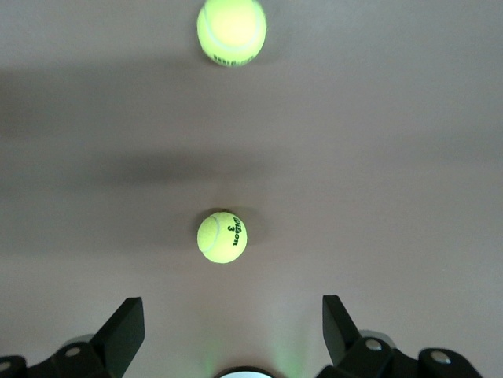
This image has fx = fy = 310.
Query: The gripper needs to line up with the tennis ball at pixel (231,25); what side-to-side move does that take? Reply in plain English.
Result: Should be 0.008 m left.
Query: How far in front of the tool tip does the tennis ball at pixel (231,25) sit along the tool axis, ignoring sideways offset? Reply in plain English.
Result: Estimated 0.138 m.
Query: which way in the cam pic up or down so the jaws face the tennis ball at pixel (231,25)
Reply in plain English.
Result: Up, in the camera frame.
